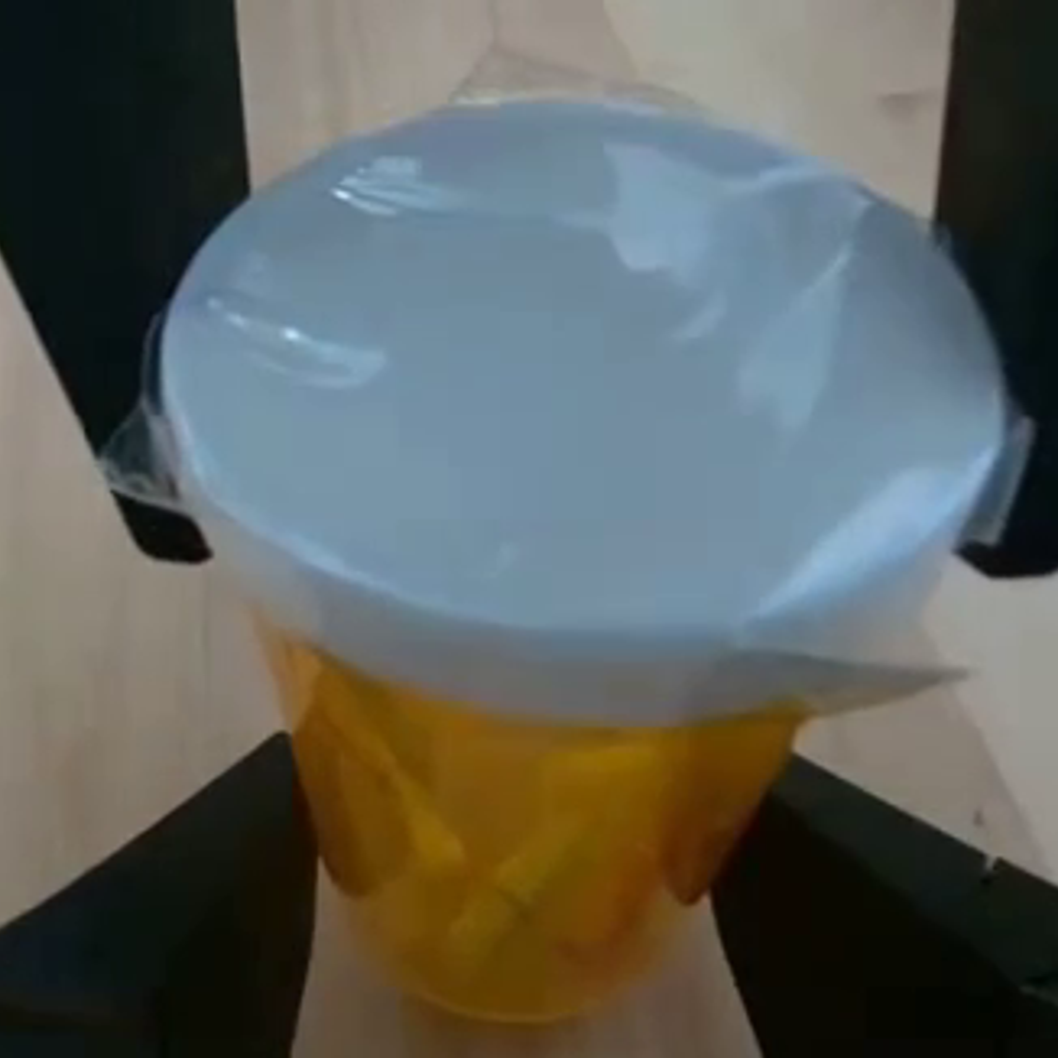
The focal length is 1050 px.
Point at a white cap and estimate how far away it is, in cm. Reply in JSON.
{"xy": [579, 374], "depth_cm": 5.5}
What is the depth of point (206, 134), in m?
0.068
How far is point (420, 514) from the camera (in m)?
0.051
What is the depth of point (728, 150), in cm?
6.5
